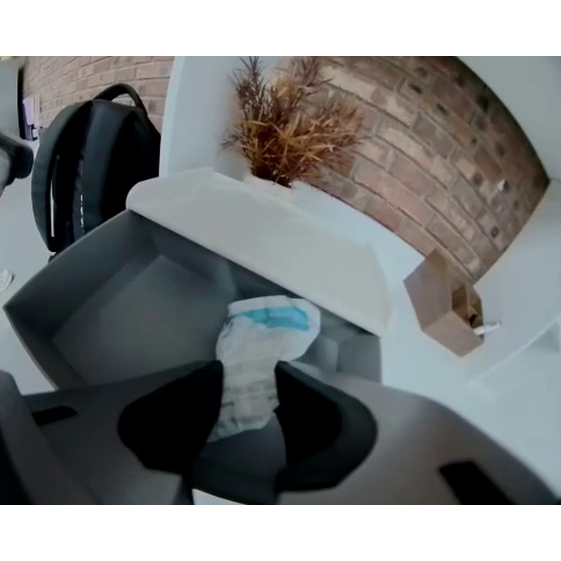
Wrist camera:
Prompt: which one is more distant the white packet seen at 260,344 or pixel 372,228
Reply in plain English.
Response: Comparing how far the white packet seen at 260,344 and pixel 372,228 are from the camera, the farther is pixel 372,228.

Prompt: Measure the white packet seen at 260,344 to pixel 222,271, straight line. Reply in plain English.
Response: A string stretched from the white packet seen at 260,344 to pixel 222,271 would measure 7.5 cm.

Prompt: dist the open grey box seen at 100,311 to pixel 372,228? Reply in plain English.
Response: The vector from the open grey box seen at 100,311 to pixel 372,228 has a length of 46.9 cm.

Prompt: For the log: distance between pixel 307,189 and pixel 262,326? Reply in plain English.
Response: From pixel 307,189 to pixel 262,326 it is 33.0 cm.

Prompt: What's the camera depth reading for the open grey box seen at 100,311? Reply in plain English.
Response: The distance between the lens and the open grey box seen at 100,311 is 9.8 cm.

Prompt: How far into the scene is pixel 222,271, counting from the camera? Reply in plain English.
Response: From the viewpoint of this photo, pixel 222,271 is 14.8 cm away.

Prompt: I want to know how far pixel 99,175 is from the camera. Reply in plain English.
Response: The photo places pixel 99,175 at a depth of 14.6 cm.

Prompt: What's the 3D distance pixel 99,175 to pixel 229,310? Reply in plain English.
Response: Pixel 229,310 lies at a distance from pixel 99,175 of about 28.3 cm.

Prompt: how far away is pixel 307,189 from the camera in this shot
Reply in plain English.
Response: From where the picture was taken, pixel 307,189 is about 34.8 cm away.

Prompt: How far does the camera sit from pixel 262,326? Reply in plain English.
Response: The photo places pixel 262,326 at a depth of 11.4 cm.

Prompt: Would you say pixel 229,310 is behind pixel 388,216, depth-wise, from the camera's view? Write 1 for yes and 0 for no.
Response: 0

